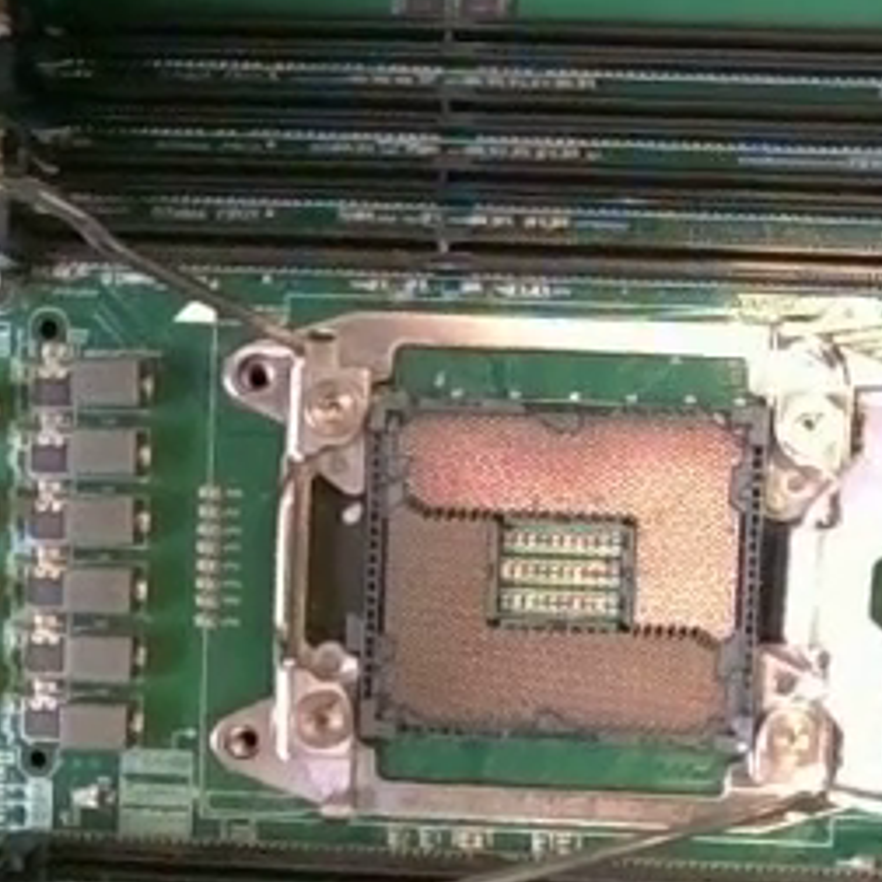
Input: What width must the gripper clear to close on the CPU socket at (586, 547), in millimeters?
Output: 86 mm.
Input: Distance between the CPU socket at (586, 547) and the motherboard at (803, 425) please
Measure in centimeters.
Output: 3.7 cm.
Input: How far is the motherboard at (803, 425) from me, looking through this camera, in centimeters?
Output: 20.3 cm.
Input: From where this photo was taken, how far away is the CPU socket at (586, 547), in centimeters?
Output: 20.8 cm.
